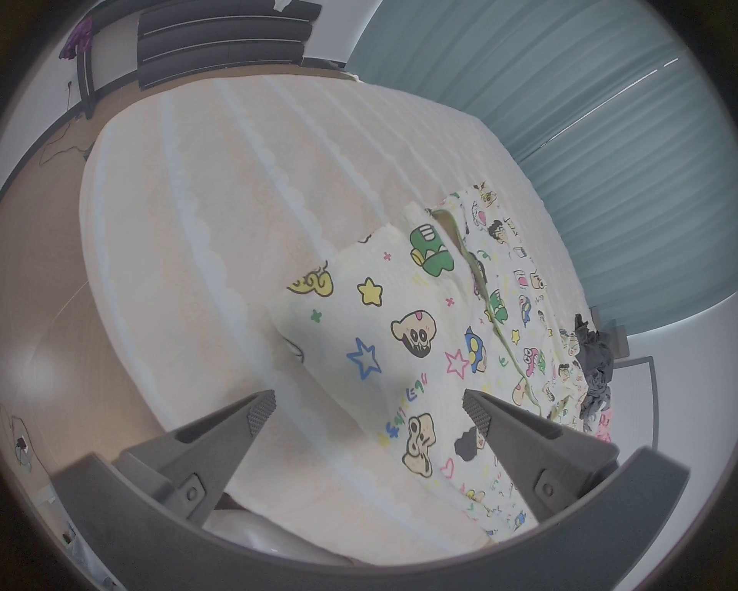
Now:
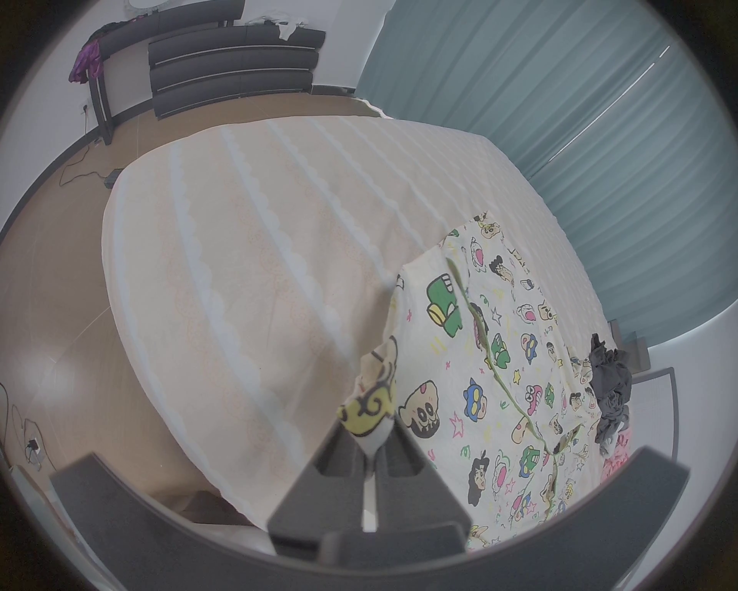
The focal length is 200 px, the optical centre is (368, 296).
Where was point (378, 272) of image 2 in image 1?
[378, 217]
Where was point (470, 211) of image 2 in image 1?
[465, 178]
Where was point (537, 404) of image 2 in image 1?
[534, 366]
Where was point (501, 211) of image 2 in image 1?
[493, 185]
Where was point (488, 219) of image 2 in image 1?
[486, 188]
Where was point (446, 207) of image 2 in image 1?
[442, 170]
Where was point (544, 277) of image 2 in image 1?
[533, 251]
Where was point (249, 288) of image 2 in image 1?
[240, 217]
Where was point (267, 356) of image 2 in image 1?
[257, 289]
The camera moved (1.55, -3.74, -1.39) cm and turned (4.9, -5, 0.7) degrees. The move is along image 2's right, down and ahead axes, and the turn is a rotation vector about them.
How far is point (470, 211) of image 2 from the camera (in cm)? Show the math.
In image 1: (465, 178)
Lens distortion: too large to triangulate
Estimated depth ~ 34.4 cm
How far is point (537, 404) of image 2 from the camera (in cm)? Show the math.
In image 1: (534, 366)
Lens distortion: too large to triangulate
Estimated depth ~ 22.2 cm
